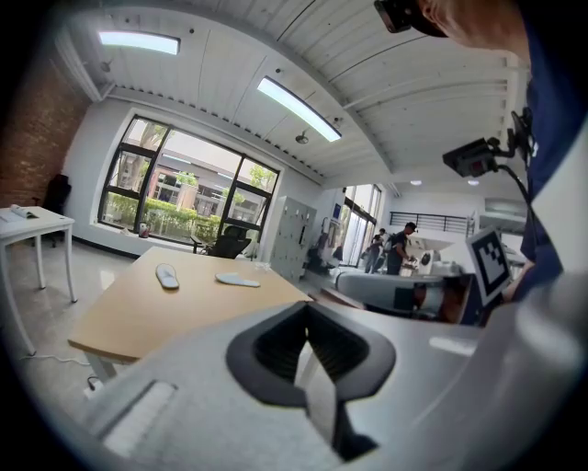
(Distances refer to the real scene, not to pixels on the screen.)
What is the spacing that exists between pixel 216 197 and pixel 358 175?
3054 millimetres

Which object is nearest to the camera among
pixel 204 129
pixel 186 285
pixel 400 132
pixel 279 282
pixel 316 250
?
pixel 186 285

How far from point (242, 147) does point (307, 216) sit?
198.0 centimetres

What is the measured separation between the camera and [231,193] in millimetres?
2643

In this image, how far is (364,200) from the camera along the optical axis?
185.58 inches

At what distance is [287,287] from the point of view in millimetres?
886

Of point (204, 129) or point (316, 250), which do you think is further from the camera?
point (316, 250)

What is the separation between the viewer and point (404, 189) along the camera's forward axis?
14.591ft

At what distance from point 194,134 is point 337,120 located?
2.642m

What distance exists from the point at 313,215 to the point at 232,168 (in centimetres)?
206.6

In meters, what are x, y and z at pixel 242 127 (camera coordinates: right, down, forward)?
(-1.084, -2.003, 2.149)

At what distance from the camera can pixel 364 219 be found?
15.732 feet

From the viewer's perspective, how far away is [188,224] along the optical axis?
233.4 centimetres

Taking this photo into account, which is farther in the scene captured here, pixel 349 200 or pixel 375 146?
pixel 349 200

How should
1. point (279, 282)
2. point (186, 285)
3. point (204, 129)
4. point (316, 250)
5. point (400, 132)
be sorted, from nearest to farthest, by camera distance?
point (186, 285) < point (279, 282) < point (400, 132) < point (204, 129) < point (316, 250)

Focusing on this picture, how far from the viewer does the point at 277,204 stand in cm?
287.1

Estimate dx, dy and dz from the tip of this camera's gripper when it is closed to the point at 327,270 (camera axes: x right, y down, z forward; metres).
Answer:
(0.824, 1.071, 3.762)

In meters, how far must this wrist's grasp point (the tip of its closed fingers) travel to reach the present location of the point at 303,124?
2.483

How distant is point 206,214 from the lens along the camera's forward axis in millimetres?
2515

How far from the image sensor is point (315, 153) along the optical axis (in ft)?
8.493

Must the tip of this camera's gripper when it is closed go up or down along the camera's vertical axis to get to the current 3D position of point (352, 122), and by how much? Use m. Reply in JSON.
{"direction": "up", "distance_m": 1.407}

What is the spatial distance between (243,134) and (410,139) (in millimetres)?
2803

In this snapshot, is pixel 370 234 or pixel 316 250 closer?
pixel 316 250

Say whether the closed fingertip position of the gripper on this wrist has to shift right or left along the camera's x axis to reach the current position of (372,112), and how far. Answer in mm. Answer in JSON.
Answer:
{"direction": "right", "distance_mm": 909}

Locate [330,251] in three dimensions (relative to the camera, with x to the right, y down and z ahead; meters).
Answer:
(0.901, 0.556, 3.870)

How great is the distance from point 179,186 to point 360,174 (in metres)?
3.689

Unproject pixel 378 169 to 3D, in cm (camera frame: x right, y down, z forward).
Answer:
(155.5, -123.0, 236.0)
